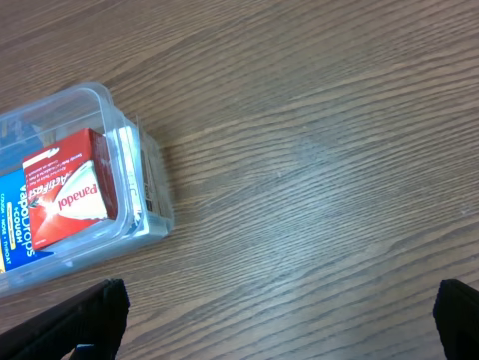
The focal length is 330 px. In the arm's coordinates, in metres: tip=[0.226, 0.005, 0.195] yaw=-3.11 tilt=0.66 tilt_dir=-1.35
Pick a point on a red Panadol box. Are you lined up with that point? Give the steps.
Red Panadol box: pixel (67, 169)
Spot straight below the gripper: (309, 265)
Gap right in the picture: about -0.199 m
Gap up in the picture: about 0.077 m
Picture right, in the arm's axes = (cos(yaw), sin(yaw)) = (cos(-3.11), sin(-3.11)) = (-1.000, -0.032)
Picture up, in the arm's axes = (-sin(yaw), cos(yaw)) = (0.032, -1.000)
Move = gap right * picture right + gap up * picture up = -0.199 * (-1.000, -0.032) + 0.077 * (0.032, -1.000) = (0.201, -0.071) m
Goal = tip + move = (0.226, 0.005) + (0.201, -0.071) = (0.427, -0.066) m
Length of the move = sqrt(0.201^2 + (-0.071)^2) = 0.213 m
Lined up (within 0.02 m)? 0.213 >= 0.02, so no
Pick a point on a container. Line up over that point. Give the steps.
Container: pixel (12, 135)
Spot straight below the gripper: (309, 265)
Gap right in the picture: about -0.257 m
Gap up in the picture: about 0.109 m
Picture right, in the arm's axes = (cos(yaw), sin(yaw)) = (cos(-3.11), sin(-3.11)) = (-1.000, -0.032)
Picture up, in the arm's axes = (-sin(yaw), cos(yaw)) = (0.032, -1.000)
Move = gap right * picture right + gap up * picture up = -0.257 * (-1.000, -0.032) + 0.109 * (0.032, -1.000) = (0.260, -0.101) m
Goal = tip + move = (0.226, 0.005) + (0.260, -0.101) = (0.486, -0.096) m
Length of the move = sqrt(0.260^2 + (-0.101)^2) = 0.279 m
Lined up to begin with (within 0.02 m)? 0.279 >= 0.02, so no
